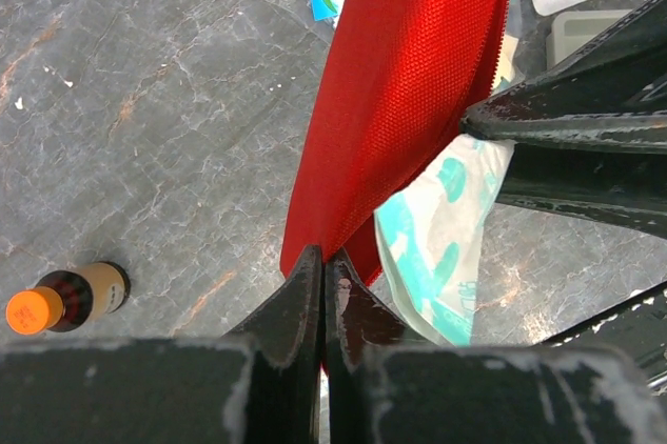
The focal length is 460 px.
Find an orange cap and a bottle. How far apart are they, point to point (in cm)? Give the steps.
Orange cap: pixel (36, 304), depth ≈ 29.2 cm
Bottle: pixel (73, 296), depth ≈ 31.6 cm
Offset across the image ≈ 1.0 cm
Depth offset = 31.6 - 29.2 = 2.4 cm
Distance = sqrt(offset across the image^2 + depth offset^2) = sqrt(1.0^2 + 2.4^2) = 2.6 cm
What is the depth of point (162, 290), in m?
0.388
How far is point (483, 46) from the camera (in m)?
0.134
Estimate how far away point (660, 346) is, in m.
0.372
